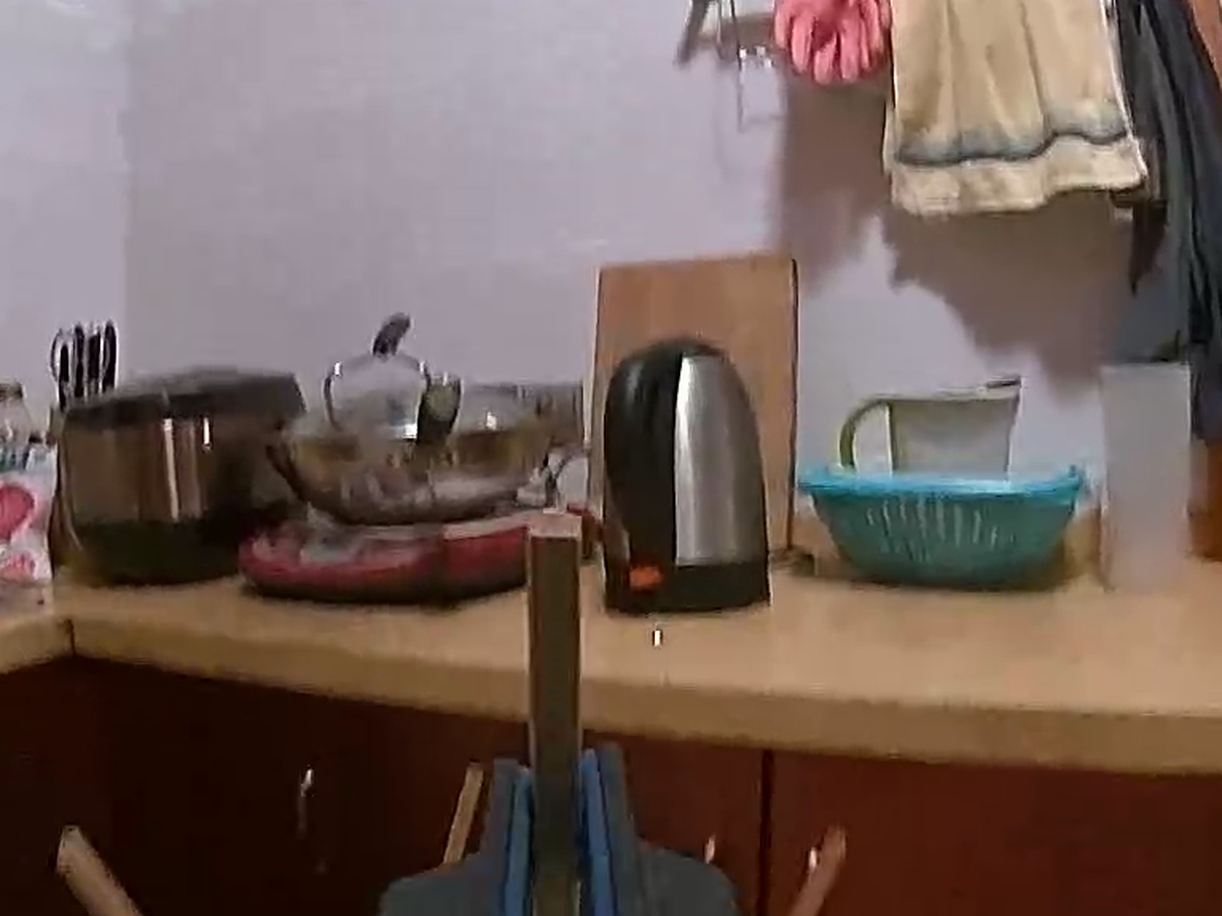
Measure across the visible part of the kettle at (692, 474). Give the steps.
Real size ~ 13.9 cm
Edges: (604, 478), (762, 471)
Size in the image = sqrt((762 - 604)**2 + (478 - 471)**2) = 158 px
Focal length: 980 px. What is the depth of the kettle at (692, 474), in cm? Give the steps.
Depth = focal length * real size / size in the image = 980 * 13.9 / 158 = 86.2 cm
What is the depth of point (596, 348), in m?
1.250
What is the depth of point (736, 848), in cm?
65.0
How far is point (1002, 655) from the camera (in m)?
0.638
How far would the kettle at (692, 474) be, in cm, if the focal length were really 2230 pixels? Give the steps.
Depth = focal length * real size / size in the image = 2230 * 13.9 / 158 = 196.2 cm
